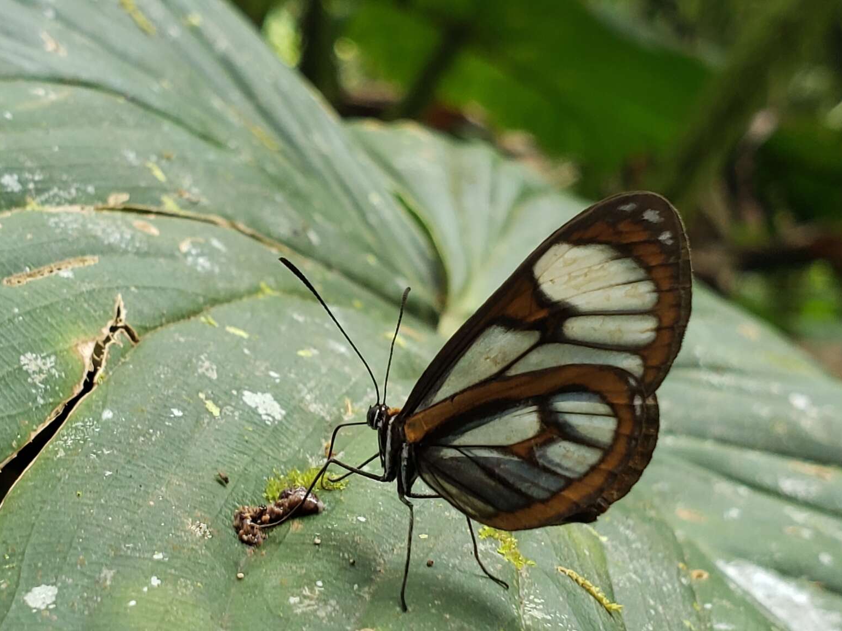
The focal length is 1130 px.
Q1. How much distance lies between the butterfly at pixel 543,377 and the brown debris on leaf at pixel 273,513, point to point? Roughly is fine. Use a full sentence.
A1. The direct distance between the butterfly at pixel 543,377 and the brown debris on leaf at pixel 273,513 works out to 0.04 metres.

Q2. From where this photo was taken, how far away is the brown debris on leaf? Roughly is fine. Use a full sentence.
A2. The brown debris on leaf sits 0.11 metres from the camera.

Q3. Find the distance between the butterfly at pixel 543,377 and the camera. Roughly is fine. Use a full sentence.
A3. The distance between the camera and the butterfly at pixel 543,377 comes out to 0.13 metres.

